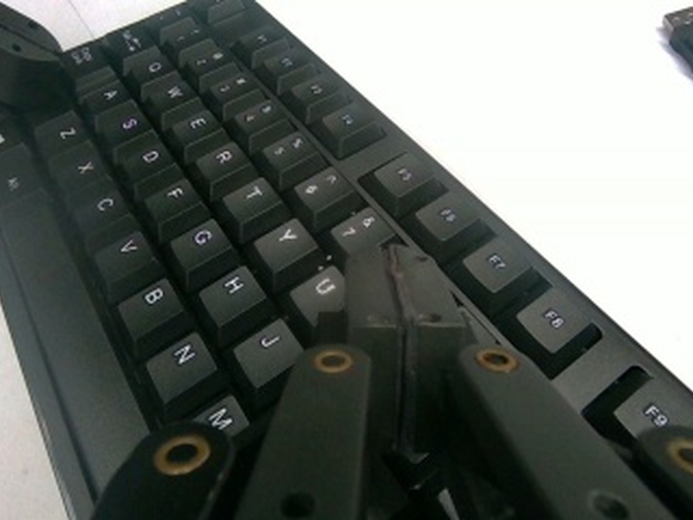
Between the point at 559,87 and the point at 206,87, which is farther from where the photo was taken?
the point at 559,87

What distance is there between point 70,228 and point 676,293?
0.183 metres

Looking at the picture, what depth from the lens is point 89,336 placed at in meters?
0.118

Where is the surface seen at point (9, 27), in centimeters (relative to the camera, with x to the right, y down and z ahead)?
(-11.1, -7.6, 15.2)

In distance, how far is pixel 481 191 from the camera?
162mm

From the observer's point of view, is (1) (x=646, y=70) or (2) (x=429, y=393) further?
(1) (x=646, y=70)

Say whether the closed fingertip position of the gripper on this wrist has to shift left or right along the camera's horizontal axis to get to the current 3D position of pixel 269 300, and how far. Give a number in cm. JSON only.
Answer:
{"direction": "left", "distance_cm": 2.8}

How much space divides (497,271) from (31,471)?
5.07 inches

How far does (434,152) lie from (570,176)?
4.8cm

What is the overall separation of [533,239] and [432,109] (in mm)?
67

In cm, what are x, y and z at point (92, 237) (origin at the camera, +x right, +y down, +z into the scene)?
(-7.2, -0.6, 13.2)

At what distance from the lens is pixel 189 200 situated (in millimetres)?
138

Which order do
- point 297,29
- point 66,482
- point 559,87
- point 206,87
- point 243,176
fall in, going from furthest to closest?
point 297,29 → point 559,87 → point 206,87 → point 243,176 → point 66,482

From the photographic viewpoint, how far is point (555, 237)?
152 mm

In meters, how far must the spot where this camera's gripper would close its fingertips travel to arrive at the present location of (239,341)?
0.037

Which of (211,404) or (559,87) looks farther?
(559,87)

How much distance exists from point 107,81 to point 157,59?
0.76 inches

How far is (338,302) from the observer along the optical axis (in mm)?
112

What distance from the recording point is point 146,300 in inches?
4.76

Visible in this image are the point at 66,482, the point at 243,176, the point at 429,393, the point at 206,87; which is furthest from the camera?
the point at 206,87

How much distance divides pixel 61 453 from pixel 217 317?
0.047m

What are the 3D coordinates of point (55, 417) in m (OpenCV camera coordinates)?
(-0.070, 0.038, 0.112)

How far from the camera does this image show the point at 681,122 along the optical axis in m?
0.179

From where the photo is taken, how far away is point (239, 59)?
0.177m

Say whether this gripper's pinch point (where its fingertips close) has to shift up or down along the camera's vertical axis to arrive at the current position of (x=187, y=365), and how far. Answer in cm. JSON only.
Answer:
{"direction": "down", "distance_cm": 1.9}

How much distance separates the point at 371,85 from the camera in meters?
0.192

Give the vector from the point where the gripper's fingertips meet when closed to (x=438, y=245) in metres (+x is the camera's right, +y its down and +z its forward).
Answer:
(0.017, -0.010, 0.014)
